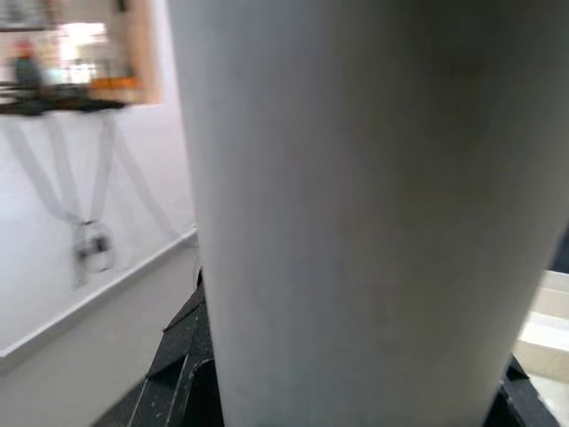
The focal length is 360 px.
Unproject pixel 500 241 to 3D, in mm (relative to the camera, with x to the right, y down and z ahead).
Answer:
(28, 4, 48)

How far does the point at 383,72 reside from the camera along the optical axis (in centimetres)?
4.2

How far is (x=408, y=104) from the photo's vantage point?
1.68 inches

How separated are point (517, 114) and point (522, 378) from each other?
0.160 feet

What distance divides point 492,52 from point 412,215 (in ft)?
0.069

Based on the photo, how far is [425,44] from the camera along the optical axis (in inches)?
1.63

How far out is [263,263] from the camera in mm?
52

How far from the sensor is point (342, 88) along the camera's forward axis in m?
0.043

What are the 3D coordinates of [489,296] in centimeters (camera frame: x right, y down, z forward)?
(2.9, 1.2, 5.1)

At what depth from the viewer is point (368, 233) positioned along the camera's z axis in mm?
47

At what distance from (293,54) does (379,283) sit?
0.032m

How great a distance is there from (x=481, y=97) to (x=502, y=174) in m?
0.010

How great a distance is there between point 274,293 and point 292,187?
17 mm

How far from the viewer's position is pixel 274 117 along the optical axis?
45 mm

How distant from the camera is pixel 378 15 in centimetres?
4.1

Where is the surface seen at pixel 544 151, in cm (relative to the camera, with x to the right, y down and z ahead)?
(3.3, -0.7, 4.6)

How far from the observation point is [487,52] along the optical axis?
0.042 m
